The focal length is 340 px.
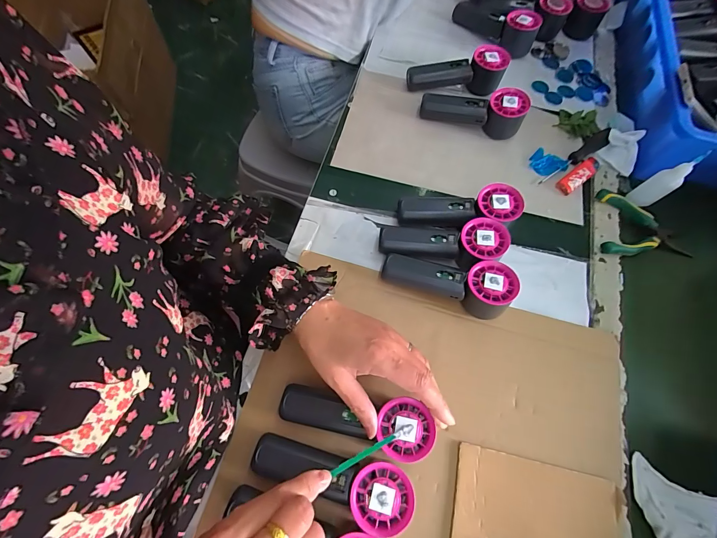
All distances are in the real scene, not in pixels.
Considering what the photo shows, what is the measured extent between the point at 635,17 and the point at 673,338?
60.5 centimetres

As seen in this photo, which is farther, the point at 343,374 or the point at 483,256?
the point at 483,256

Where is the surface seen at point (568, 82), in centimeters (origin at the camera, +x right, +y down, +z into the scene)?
(37.0, -32.9, 60.4)

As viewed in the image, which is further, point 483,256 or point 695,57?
point 695,57

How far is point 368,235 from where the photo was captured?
1.539 ft

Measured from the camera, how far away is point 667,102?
1.640 feet

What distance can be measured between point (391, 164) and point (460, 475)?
0.410m

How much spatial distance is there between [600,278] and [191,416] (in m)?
0.509

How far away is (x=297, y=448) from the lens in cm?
34.1

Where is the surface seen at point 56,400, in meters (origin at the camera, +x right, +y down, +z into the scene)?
(-0.142, 0.062, 0.161)

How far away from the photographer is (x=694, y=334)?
1.980 ft

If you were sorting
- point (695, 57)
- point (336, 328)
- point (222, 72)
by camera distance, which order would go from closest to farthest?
point (336, 328), point (695, 57), point (222, 72)

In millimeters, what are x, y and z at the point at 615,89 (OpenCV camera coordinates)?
(467, -325, 623)

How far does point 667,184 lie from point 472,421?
1.423ft

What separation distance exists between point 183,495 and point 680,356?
798mm

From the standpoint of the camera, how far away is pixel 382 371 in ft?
0.990

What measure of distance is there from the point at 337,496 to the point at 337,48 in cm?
66.5

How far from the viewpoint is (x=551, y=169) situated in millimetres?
525

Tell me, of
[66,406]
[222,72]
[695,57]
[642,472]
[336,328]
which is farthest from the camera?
[222,72]

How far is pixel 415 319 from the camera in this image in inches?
16.86

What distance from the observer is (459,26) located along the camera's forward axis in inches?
25.48

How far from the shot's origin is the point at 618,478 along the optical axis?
0.367 m
